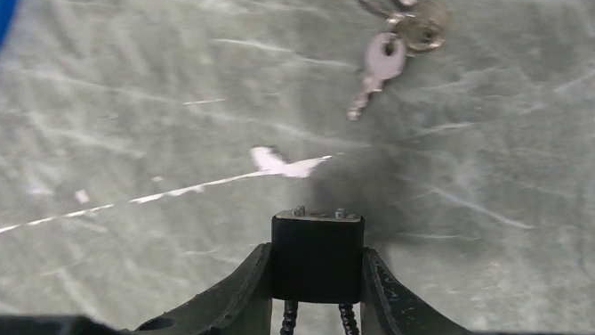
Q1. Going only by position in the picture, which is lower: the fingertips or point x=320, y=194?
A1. The fingertips.

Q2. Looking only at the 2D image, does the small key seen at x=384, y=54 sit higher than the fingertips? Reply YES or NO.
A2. YES.

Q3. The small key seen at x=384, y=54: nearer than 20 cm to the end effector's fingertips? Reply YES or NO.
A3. YES.

